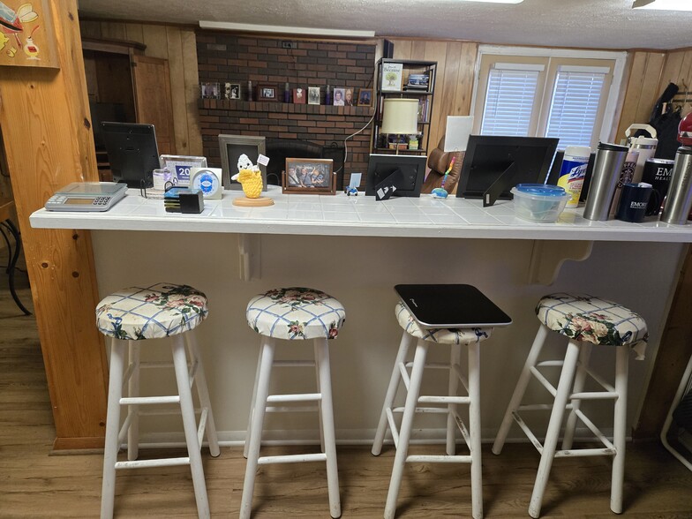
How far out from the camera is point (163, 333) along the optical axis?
1.22 m

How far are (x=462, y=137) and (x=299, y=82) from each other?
3662 mm

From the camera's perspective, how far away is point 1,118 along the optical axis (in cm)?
135

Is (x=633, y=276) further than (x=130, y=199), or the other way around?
(x=633, y=276)

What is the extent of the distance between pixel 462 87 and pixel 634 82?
2122mm

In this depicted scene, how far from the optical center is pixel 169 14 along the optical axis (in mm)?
4277

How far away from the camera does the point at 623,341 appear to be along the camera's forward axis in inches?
52.8

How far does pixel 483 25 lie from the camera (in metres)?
4.20

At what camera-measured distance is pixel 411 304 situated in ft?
4.49

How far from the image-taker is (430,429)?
72.7 inches

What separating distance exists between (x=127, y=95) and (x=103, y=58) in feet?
1.32

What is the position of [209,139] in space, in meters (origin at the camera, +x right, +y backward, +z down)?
(-1.53, -4.95, -1.35)

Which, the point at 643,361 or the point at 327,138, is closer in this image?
the point at 643,361

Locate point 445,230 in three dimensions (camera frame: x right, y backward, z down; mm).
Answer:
(284, -1267, -82)

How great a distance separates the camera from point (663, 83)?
5.39m

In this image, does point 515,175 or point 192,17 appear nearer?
point 515,175

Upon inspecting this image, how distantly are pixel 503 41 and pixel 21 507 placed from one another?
227 inches

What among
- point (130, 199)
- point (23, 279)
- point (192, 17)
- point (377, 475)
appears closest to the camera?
point (130, 199)

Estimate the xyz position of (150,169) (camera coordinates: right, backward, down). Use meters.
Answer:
(-0.67, -1.51, -0.31)

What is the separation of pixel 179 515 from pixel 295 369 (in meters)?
0.61

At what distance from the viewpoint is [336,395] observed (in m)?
1.77

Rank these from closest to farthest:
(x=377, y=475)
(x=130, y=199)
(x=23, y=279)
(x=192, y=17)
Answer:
(x=130, y=199), (x=377, y=475), (x=23, y=279), (x=192, y=17)

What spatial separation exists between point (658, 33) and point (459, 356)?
4.48 m
